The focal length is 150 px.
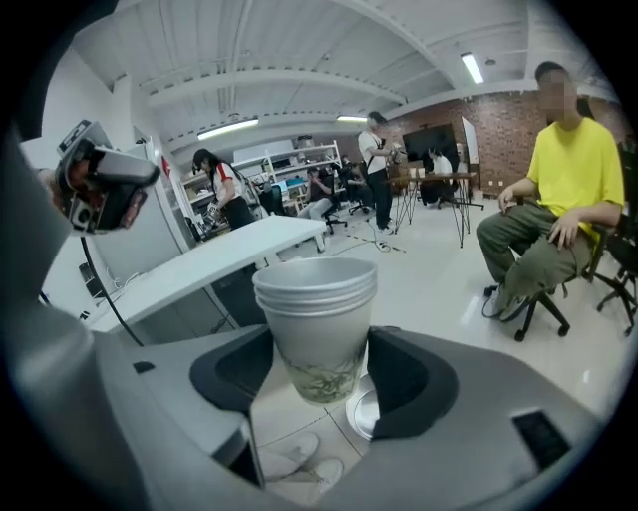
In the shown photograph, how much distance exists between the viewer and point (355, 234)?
2.405m

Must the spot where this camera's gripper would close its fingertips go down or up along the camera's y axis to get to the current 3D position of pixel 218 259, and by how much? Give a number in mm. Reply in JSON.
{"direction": "up", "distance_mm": 34}

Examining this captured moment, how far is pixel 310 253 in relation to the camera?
2198mm

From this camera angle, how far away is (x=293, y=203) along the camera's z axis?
2.677 metres

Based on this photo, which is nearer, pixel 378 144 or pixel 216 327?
pixel 216 327

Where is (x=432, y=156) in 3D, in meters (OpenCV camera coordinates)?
(2.169, -1.867, 2.208)

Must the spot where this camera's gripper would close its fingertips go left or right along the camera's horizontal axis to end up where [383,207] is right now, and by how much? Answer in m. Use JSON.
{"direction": "right", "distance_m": 0.912}

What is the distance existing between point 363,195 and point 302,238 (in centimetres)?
346.1

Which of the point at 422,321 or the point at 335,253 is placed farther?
the point at 335,253

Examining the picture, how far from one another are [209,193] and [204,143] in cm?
142.5

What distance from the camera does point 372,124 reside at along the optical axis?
1.531 m

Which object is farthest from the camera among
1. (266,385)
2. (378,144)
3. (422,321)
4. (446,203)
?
(446,203)

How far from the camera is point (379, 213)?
207.1cm

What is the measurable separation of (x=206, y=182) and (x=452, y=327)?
470.3 cm

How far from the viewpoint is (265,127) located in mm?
3254

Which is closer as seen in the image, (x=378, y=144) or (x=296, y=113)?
(x=378, y=144)

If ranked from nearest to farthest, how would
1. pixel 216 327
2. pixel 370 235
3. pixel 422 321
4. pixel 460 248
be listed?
pixel 422 321 < pixel 216 327 < pixel 460 248 < pixel 370 235

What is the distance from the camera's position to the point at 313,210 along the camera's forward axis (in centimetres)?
236.0

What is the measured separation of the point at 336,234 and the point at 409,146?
302.7 centimetres

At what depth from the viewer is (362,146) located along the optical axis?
167.4 cm

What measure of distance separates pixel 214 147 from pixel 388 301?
15.391 ft

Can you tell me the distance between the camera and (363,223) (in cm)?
281.8

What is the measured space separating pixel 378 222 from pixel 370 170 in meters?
0.752

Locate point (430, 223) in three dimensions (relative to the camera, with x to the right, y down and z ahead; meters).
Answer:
(1.741, -0.474, 2.044)

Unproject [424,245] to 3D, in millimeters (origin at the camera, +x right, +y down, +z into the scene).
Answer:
(1223, -96, 1558)

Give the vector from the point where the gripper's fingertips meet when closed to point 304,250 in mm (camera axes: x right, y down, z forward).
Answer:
(-227, -104, 2265)

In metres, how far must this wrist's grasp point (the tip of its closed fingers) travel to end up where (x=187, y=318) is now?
1.201
